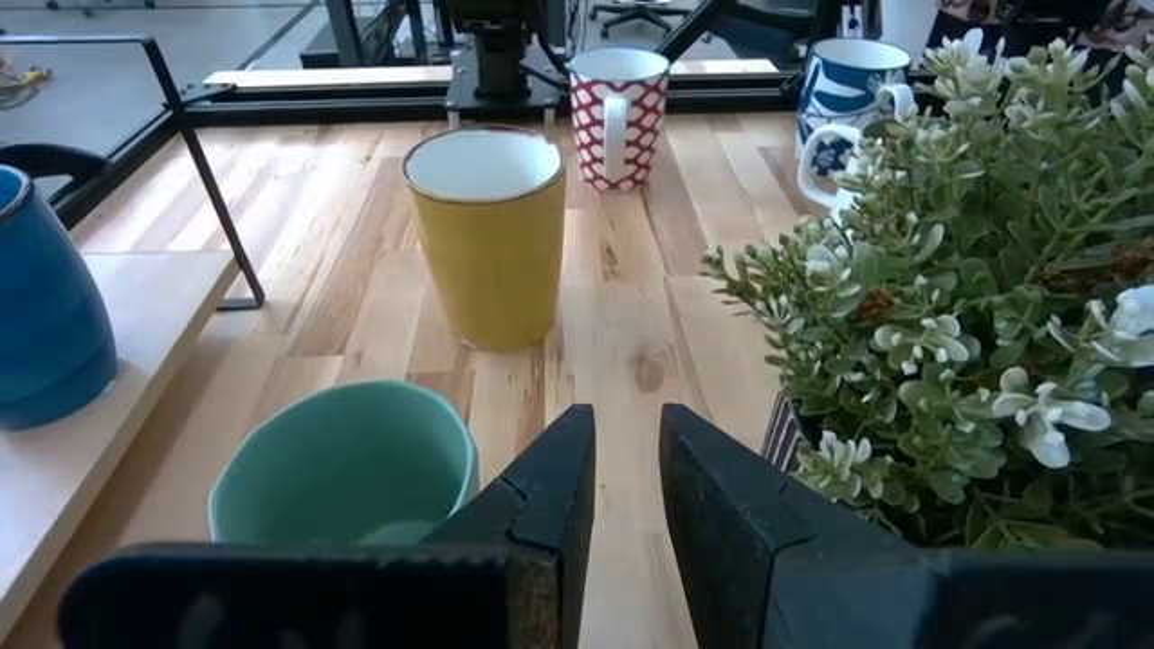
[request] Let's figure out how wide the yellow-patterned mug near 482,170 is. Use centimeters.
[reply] 8.1 centimeters
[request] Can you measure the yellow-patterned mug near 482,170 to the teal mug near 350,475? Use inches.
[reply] 7.5 inches
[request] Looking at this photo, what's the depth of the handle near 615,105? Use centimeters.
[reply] 45.5 centimeters
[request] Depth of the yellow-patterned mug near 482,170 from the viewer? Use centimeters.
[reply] 34.8 centimeters
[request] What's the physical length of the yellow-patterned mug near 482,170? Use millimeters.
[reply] 139 millimeters
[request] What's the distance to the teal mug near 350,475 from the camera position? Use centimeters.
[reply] 24.3 centimeters
